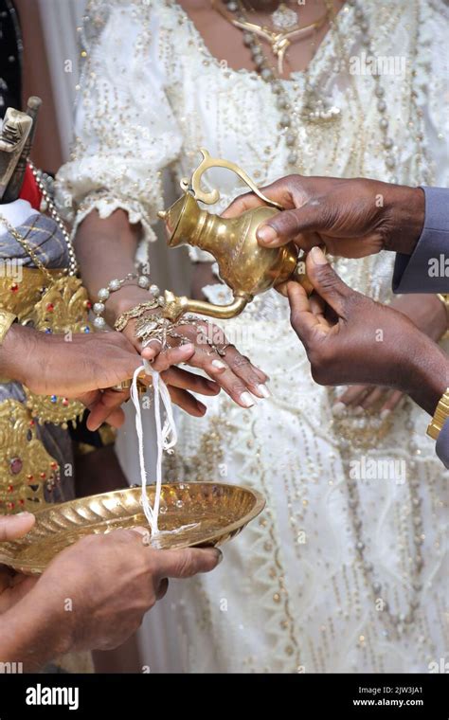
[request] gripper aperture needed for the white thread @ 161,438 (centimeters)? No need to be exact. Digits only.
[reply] 4
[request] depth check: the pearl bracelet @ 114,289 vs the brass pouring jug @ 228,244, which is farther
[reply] pearl bracelet
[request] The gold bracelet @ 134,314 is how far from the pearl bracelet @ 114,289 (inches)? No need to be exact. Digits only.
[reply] 3
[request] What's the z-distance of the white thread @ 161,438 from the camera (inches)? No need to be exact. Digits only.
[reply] 56
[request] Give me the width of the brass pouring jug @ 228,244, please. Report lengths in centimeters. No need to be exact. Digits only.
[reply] 13
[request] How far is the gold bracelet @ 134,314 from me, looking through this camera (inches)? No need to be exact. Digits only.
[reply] 59
